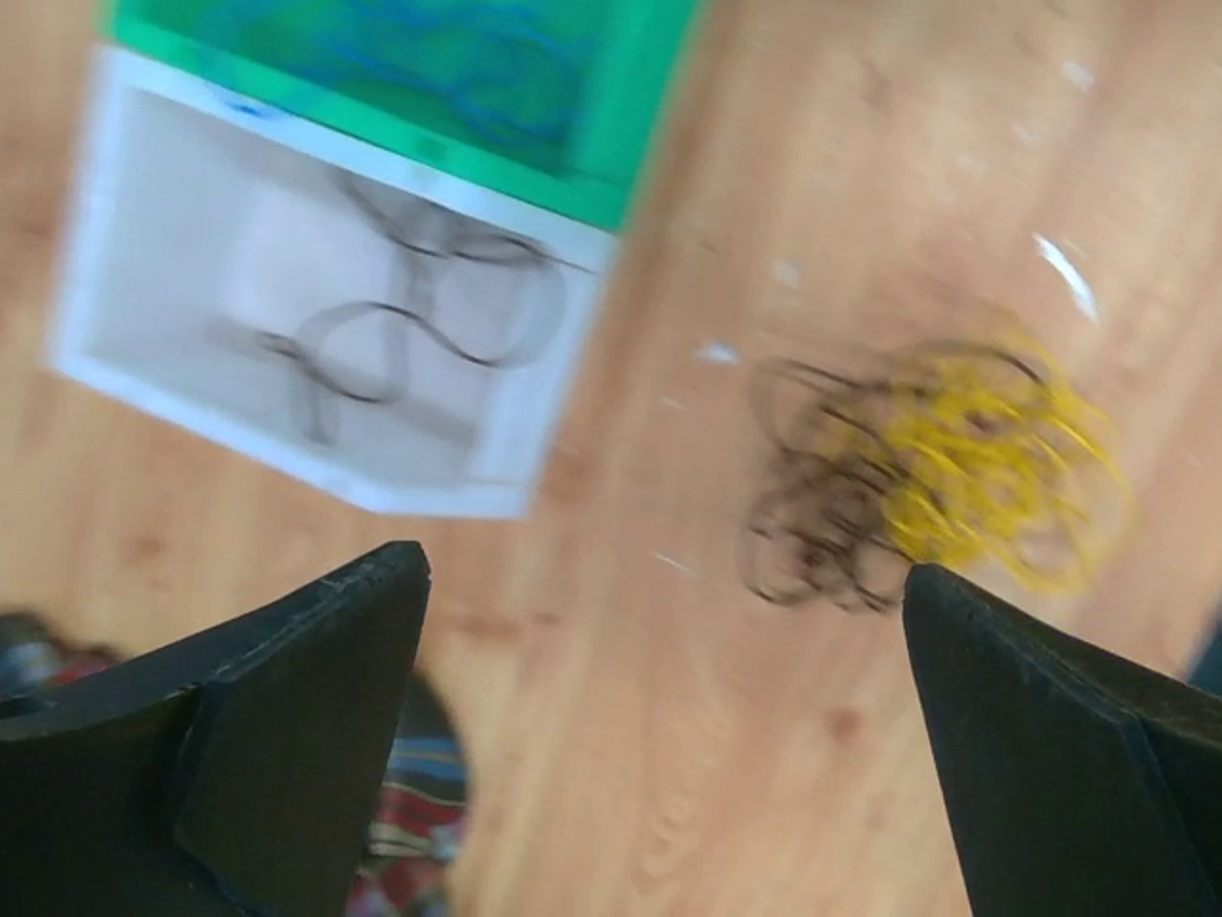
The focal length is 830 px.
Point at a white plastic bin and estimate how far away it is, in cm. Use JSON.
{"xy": [226, 243], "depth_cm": 35.8}
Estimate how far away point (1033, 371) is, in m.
0.32
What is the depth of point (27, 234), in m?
0.39
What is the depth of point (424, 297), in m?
0.36
